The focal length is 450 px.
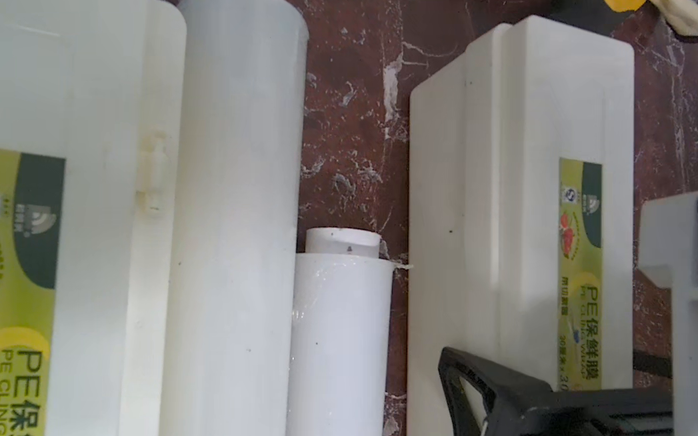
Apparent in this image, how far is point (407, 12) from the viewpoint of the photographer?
320 millimetres

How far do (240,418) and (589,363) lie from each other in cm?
17.0

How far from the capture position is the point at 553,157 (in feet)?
0.783

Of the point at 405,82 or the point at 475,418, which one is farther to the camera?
the point at 405,82

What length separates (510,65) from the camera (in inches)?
9.55

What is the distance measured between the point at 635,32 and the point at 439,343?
32.4 cm

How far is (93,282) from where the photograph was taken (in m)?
0.130

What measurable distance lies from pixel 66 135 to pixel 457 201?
19.5 centimetres

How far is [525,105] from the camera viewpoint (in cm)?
23.4

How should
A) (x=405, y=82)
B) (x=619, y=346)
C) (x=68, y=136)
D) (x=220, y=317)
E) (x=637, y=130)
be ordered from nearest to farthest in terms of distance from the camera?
(x=68, y=136) < (x=220, y=317) < (x=619, y=346) < (x=405, y=82) < (x=637, y=130)

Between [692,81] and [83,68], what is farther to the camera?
[692,81]

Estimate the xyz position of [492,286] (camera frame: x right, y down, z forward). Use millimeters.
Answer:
(67, 32, 230)

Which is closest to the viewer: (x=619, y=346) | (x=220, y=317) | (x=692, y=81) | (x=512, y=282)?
(x=220, y=317)

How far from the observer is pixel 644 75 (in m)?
0.434

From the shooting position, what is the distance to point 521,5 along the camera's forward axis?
1.220 feet

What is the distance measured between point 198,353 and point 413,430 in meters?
0.160

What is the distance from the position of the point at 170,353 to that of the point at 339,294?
0.086 m

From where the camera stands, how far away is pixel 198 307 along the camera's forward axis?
17.6cm

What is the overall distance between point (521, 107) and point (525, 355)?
0.357ft

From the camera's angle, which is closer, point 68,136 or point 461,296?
point 68,136

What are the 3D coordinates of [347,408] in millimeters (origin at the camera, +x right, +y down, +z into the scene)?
(-2, 87, 214)

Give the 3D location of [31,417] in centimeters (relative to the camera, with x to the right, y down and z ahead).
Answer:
(-9.6, 5.6, 11.7)

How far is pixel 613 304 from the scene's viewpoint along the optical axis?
0.247 metres
